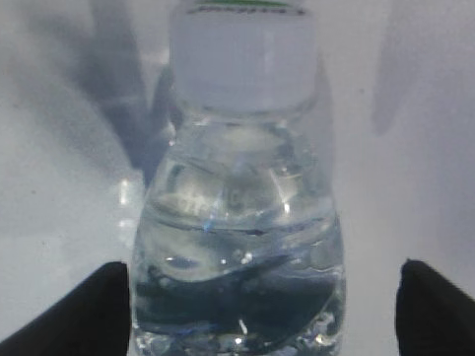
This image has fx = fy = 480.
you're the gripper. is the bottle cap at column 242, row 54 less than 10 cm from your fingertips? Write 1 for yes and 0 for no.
1
